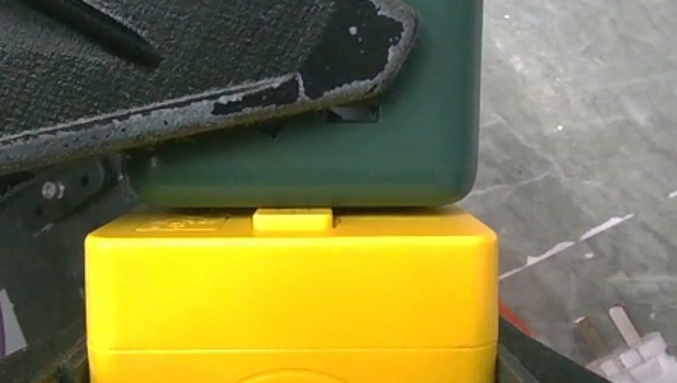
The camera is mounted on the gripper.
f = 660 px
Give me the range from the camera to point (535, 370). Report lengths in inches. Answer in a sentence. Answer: Point (535, 370) appears at a camera distance of 3.6 in.
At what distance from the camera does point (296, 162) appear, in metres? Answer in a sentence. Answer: Point (296, 162) has a depth from the camera of 0.096 m.
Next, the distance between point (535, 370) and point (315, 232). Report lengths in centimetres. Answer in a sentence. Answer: Point (315, 232) lies at a distance from point (535, 370) of about 3.6 cm.
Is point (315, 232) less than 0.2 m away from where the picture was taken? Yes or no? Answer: yes
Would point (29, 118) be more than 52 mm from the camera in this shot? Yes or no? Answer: yes
